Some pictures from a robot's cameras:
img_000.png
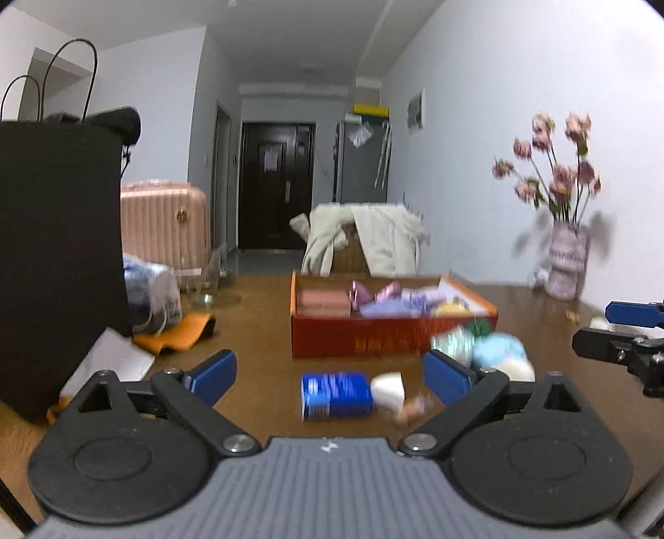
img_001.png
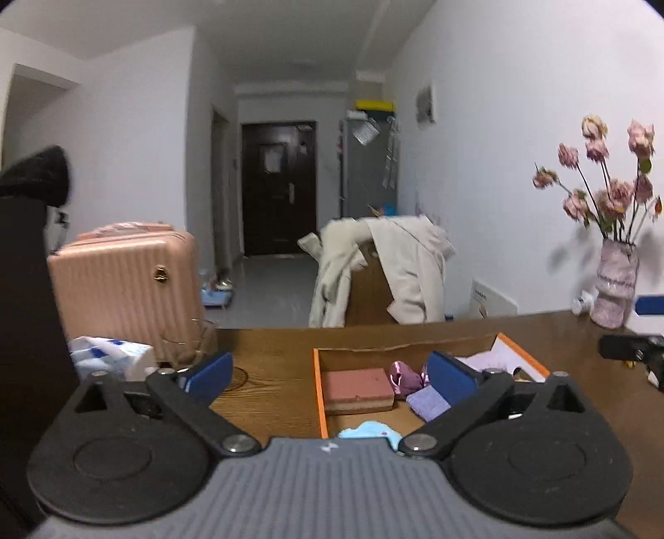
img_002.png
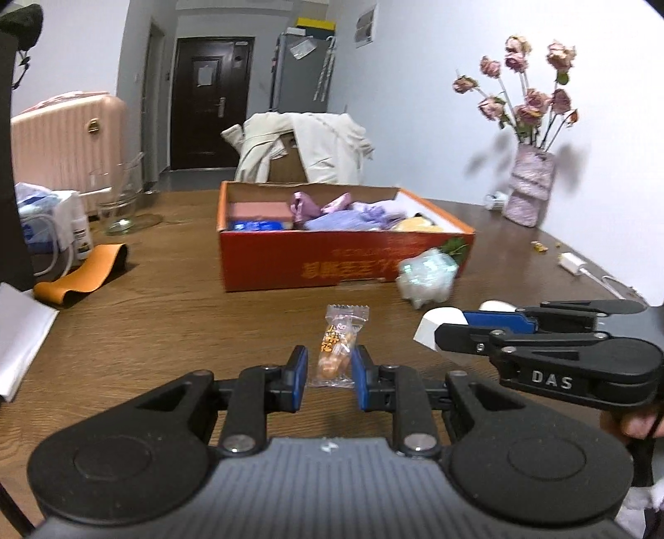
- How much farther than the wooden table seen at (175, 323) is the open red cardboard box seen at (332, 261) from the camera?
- about 2.9 inches
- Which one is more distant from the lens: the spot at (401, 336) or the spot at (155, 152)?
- the spot at (155, 152)
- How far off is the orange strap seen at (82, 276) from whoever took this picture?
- about 11.6 inches
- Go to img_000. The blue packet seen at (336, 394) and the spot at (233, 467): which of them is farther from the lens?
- the blue packet seen at (336, 394)
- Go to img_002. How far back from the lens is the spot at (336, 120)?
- about 45.8 inches
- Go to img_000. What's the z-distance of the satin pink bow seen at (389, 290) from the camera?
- about 23.9 inches
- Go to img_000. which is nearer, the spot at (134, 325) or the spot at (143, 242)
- the spot at (134, 325)
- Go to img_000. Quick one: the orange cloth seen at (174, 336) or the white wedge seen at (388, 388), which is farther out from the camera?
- the orange cloth
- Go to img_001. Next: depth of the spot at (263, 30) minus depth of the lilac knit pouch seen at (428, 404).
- about 73.9 inches
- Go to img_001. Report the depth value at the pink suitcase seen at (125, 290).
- about 17.4 inches
